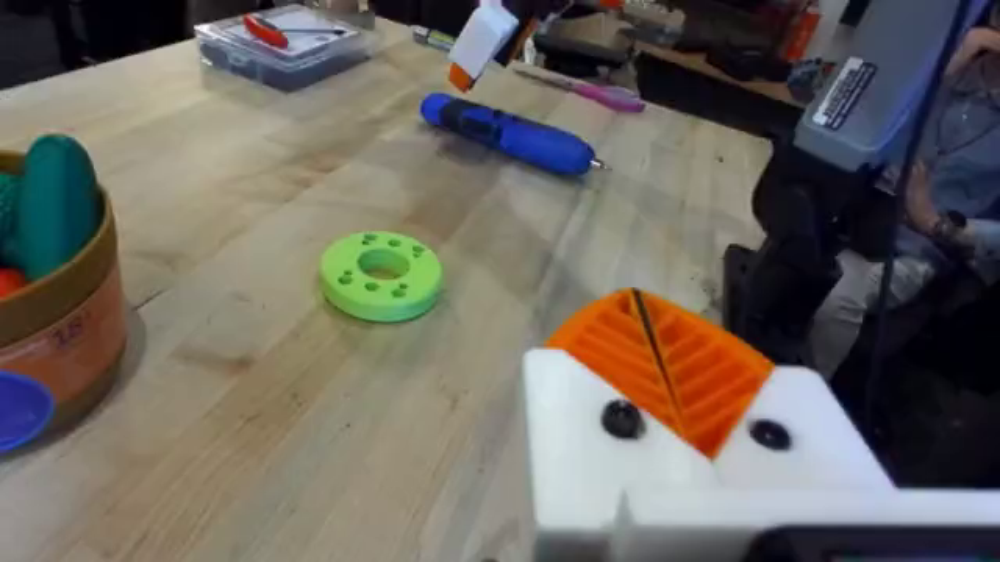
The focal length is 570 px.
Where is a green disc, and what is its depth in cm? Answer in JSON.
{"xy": [380, 267], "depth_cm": 43.8}
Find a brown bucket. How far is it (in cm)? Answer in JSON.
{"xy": [64, 313], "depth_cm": 25.2}
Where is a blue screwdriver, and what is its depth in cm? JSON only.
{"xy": [536, 142], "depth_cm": 62.0}
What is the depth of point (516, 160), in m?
0.653
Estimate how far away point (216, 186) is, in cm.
48.9
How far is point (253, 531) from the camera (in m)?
0.271
